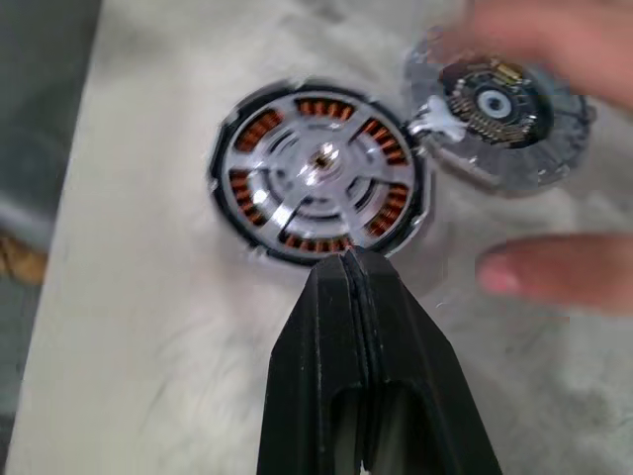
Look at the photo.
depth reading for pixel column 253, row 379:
158mm.
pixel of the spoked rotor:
column 319, row 178
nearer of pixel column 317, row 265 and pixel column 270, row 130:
Pixel column 317, row 265.
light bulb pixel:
Not found.
